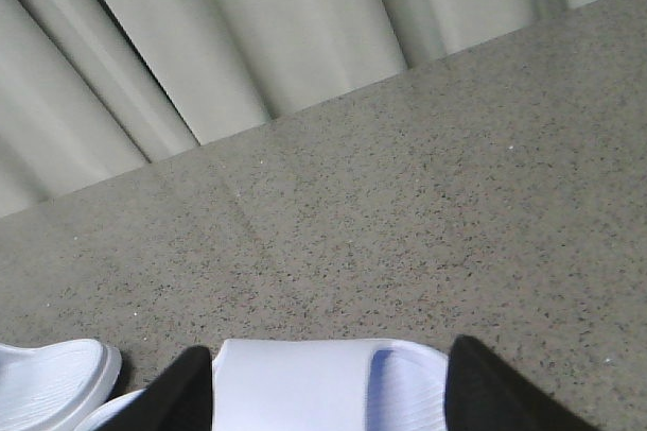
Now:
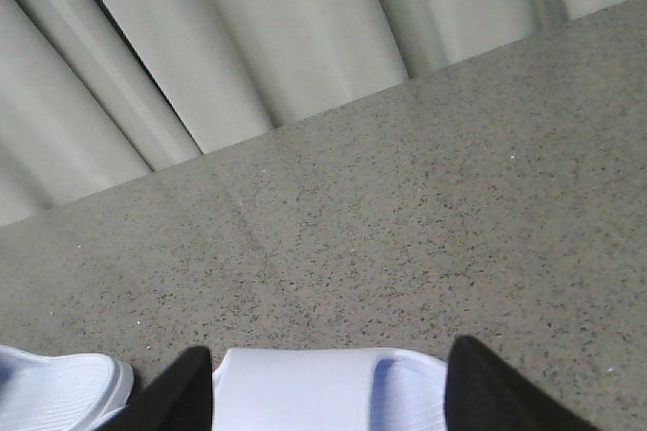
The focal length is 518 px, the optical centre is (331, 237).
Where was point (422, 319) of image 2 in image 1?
[419, 309]
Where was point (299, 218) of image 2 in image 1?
[297, 209]
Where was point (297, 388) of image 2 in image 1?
[294, 378]
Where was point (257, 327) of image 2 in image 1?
[254, 318]
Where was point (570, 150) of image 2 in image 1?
[568, 140]
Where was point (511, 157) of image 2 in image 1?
[510, 148]
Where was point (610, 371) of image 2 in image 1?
[607, 361]
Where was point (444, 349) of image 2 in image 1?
[441, 340]
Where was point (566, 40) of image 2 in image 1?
[566, 30]
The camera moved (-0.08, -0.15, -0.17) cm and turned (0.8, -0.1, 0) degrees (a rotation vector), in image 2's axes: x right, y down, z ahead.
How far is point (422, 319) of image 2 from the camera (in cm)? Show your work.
In image 1: (419, 309)
Lens distortion: small
With the camera's turn undone = (419, 309) rotated by (-0.8, 0.1, 0) degrees = (420, 316)
Disparity in y = 316 − 319 = -3 px, too small to triangulate
Depth by eye ≈ 31.7 cm
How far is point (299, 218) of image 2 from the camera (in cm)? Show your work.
In image 1: (297, 209)
Lens distortion: small
With the camera's turn undone = (297, 209) rotated by (-0.8, 0.1, 0) degrees = (298, 216)
Disparity in y = 216 − 218 = -2 px, too small to triangulate
Depth by eye ≈ 45.4 cm
